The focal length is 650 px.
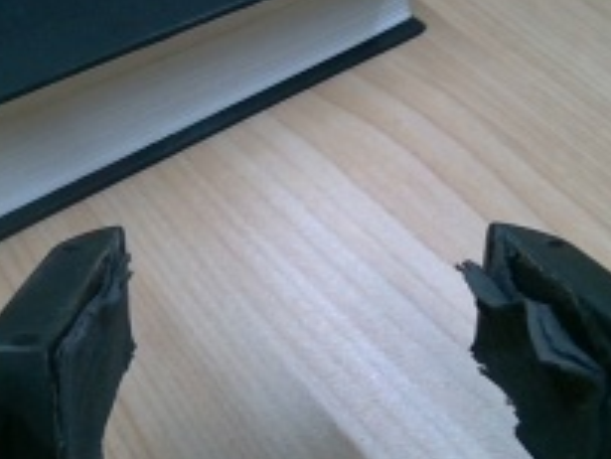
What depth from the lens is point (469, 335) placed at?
0.483 feet

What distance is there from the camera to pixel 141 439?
12.1cm

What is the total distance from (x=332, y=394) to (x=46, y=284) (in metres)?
0.073

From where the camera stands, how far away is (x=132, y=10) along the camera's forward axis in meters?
0.128

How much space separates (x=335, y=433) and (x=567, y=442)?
0.193ft

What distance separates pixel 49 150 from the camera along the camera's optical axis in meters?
0.137

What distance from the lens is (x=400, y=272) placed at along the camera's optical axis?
0.153 meters

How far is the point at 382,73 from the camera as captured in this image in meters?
0.187

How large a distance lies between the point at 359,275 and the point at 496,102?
2.92 inches

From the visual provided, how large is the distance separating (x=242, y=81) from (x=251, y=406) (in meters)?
0.082

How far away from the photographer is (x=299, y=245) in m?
0.151

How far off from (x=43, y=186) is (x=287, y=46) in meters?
0.071

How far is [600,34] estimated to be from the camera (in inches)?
8.48

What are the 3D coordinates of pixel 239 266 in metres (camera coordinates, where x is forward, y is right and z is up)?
(0.145, -0.015, -0.008)

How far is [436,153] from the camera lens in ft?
0.572

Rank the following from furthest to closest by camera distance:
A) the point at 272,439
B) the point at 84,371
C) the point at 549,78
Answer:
the point at 549,78, the point at 272,439, the point at 84,371

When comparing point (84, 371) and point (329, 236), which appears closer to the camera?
point (84, 371)

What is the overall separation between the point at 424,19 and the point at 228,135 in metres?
0.080

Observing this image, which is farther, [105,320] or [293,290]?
[293,290]

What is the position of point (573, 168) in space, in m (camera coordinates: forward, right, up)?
(0.181, 0.072, 0.017)

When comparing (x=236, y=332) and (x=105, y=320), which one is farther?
(x=236, y=332)

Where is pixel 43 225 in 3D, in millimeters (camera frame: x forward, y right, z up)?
(141, -59, 1)

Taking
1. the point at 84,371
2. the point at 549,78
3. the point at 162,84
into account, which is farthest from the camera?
the point at 549,78
